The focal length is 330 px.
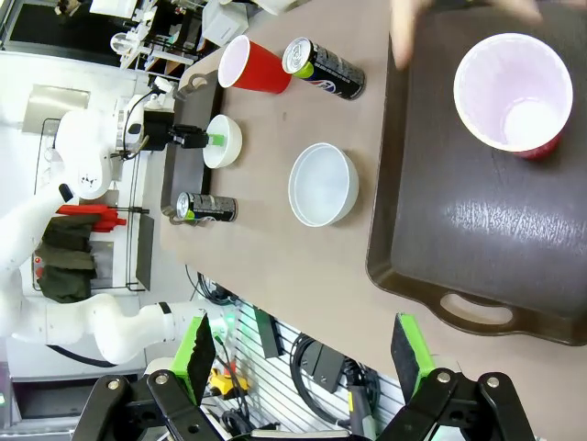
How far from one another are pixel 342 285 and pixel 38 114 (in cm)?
423.9

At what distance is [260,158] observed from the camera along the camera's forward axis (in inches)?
24.37

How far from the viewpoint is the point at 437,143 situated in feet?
1.170

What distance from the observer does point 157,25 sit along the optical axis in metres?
2.518

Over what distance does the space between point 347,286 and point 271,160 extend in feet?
0.882

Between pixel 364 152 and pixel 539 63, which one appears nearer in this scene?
pixel 539 63

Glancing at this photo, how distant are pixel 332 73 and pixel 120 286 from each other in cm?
472.7

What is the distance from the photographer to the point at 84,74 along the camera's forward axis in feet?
10.480

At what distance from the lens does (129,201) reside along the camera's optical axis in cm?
409.2

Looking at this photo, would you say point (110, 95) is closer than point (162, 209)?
No

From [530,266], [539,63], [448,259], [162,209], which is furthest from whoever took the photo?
[162,209]

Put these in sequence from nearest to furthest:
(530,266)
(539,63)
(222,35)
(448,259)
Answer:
1. (539,63)
2. (530,266)
3. (448,259)
4. (222,35)

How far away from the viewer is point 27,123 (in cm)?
284.8

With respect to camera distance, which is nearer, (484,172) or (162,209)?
(484,172)

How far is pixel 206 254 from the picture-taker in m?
0.768

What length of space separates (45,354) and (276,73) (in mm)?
5038

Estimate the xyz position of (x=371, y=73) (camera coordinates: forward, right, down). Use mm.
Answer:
(429, 104, -217)

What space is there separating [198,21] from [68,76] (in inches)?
74.10

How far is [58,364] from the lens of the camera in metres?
3.621

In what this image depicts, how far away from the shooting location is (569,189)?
0.801ft

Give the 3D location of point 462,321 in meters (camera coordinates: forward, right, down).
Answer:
(0.307, 0.170, 0.096)

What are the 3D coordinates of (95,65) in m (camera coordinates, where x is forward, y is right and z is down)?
(3.248, -2.511, -2.008)

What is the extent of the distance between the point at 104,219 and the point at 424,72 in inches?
174.01
